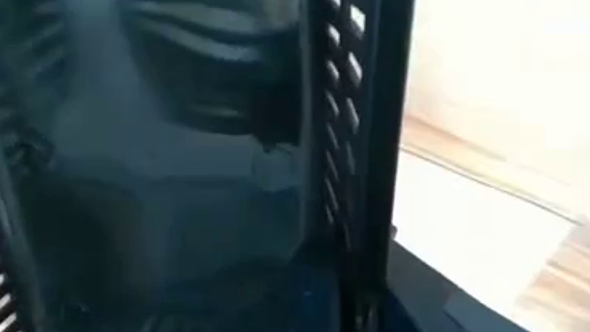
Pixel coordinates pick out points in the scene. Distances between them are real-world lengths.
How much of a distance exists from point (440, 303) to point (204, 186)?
0.091 meters

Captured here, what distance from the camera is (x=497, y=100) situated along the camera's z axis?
0.128 meters

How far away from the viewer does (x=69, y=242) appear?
0.157m

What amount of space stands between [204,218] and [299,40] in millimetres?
59

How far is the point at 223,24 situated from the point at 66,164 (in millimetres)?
61

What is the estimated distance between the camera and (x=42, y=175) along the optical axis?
14.8 centimetres

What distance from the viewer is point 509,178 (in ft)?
0.450

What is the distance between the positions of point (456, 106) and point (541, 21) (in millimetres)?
27

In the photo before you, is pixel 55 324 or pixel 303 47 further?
pixel 55 324

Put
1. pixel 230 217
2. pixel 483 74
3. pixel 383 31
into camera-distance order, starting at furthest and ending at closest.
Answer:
pixel 230 217 > pixel 483 74 > pixel 383 31

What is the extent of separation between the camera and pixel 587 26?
0.119m

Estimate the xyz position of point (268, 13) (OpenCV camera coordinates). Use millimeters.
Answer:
(-6, -37, 126)

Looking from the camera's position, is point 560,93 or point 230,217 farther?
point 230,217

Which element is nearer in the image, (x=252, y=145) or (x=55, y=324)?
(x=252, y=145)

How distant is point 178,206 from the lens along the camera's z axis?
0.496 ft

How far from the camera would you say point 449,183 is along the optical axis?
0.456ft

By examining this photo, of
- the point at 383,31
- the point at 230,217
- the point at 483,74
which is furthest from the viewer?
the point at 230,217

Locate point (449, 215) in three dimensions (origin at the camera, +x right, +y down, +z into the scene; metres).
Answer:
(0.043, 0.014, 0.143)

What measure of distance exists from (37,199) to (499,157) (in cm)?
13.0

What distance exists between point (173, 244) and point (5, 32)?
0.073 meters

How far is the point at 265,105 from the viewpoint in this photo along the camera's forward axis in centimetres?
13.7

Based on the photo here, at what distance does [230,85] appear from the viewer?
5.32 inches

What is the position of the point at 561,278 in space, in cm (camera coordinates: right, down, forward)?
(7.8, 3.3, 15.1)
